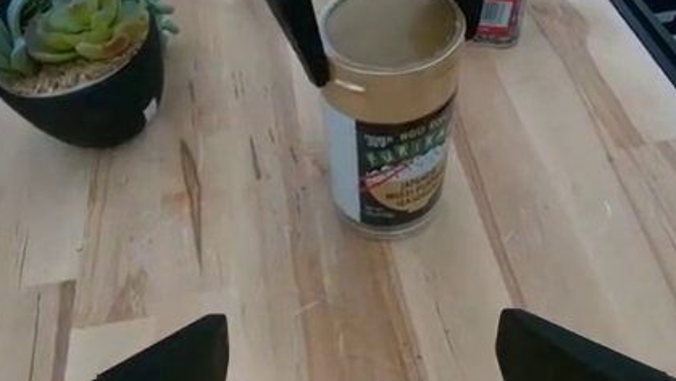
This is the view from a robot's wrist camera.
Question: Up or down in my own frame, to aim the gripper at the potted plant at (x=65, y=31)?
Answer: Shift up.

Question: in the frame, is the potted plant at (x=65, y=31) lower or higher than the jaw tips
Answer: In the frame, the potted plant at (x=65, y=31) appears higher than the jaw tips.

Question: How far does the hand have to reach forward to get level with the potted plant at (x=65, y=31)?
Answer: Around 20.9 cm to go.

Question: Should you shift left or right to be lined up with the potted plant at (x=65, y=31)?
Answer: The answer is left.

